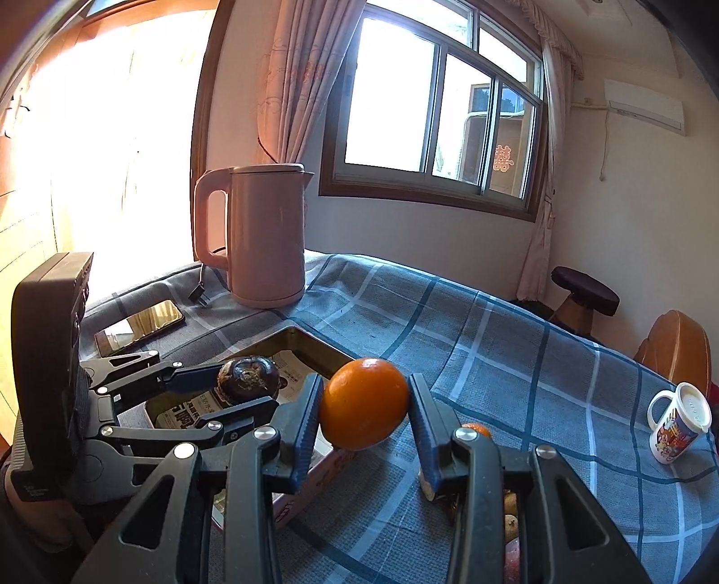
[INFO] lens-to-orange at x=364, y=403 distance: 3.9 in.
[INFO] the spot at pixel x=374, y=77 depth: 39.0 in.
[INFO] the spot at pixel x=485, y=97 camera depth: 51.0 in.
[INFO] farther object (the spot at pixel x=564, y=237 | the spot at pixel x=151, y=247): The spot at pixel x=564, y=237.
